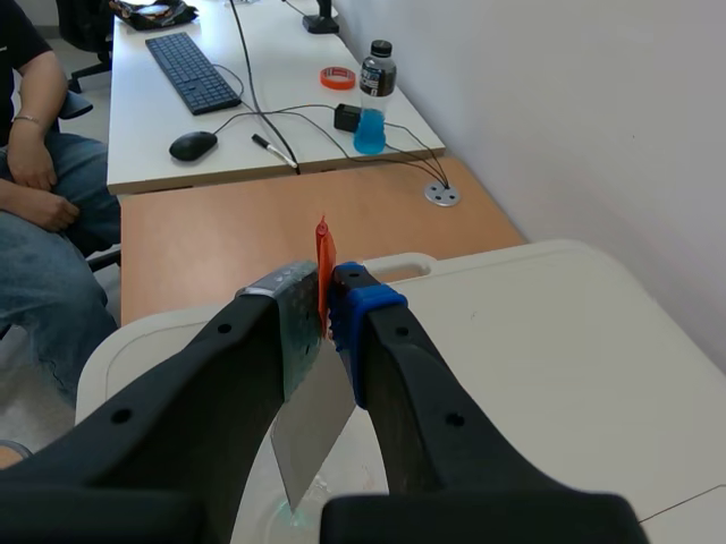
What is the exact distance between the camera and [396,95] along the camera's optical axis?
113.8 cm

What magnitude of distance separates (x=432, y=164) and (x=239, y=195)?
0.41 m

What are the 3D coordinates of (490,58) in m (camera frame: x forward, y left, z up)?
(0.831, -0.228, 0.398)

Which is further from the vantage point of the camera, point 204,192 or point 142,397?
point 204,192

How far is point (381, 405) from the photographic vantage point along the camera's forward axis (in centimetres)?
8.8

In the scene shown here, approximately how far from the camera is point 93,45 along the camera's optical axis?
2.02m

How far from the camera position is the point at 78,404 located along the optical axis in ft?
1.07

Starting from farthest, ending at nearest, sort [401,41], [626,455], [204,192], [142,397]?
[401,41] → [204,192] → [626,455] → [142,397]

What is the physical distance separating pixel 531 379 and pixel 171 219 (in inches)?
25.46

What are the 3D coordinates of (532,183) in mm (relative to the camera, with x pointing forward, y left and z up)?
(794, -292, 154)

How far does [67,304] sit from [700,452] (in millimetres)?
982

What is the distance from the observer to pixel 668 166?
552 millimetres

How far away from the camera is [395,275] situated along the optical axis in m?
0.46

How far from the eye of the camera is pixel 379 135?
94.4 centimetres

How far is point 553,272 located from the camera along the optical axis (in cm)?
47.4

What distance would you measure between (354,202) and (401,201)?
9.3cm

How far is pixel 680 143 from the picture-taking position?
53.4 cm

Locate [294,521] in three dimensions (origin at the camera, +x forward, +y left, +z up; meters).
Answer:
(0.291, 0.050, -0.168)

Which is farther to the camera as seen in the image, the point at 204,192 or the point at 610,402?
the point at 204,192

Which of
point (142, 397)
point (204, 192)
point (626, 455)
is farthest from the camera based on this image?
point (204, 192)

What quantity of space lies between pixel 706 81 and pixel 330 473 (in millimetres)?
571

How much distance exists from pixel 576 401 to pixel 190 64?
3.747 feet

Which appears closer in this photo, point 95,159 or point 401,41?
point 95,159
